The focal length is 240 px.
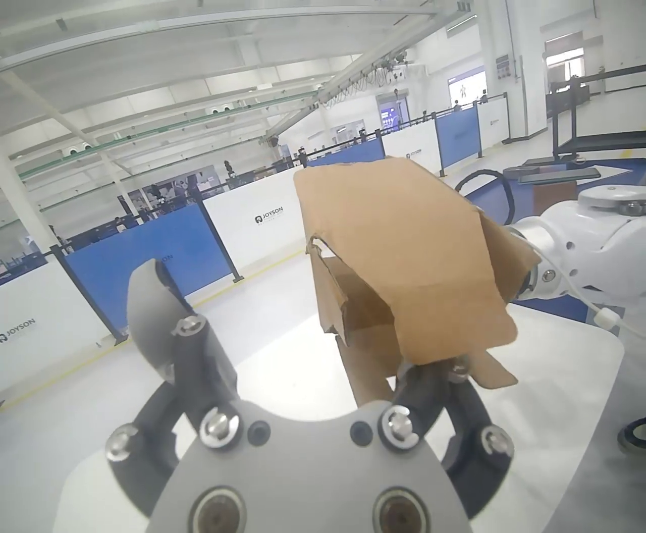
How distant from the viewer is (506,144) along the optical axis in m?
4.88

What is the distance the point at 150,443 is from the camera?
70mm

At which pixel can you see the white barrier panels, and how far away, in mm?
[241,244], 3232 mm

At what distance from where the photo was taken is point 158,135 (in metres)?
4.51

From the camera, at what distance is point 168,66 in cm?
371.6

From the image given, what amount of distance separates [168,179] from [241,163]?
151.0 centimetres

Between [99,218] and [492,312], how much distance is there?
5562mm

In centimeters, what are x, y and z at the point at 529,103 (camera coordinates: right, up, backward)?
(413.4, 312.1, -425.3)

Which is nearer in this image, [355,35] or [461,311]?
[461,311]

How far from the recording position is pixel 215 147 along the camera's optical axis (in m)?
5.03

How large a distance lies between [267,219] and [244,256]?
1.934ft

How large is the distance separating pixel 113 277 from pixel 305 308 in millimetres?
2276

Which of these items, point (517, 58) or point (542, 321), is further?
point (517, 58)

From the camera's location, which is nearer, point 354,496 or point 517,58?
point 354,496

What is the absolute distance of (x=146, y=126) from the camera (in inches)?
168.27

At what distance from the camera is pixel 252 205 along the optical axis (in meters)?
3.16

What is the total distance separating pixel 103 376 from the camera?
2186 millimetres

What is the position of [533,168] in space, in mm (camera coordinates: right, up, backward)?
(767, 340, -794)
